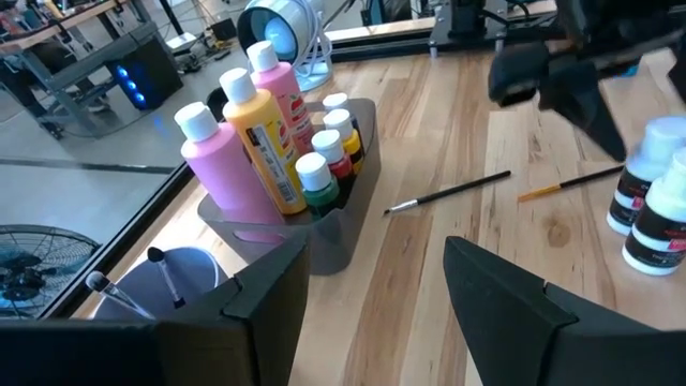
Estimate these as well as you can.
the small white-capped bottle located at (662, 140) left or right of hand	right
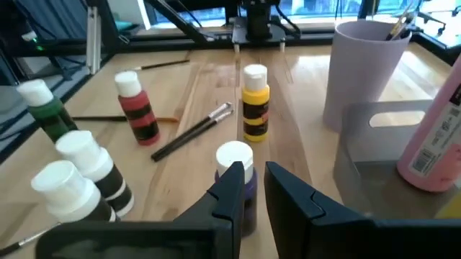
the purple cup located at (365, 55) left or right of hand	right
